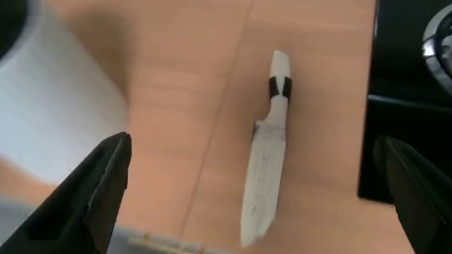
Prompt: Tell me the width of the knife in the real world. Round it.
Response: 4 cm

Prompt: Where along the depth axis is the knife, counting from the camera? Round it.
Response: 40 cm

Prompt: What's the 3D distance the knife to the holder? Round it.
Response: 28 cm

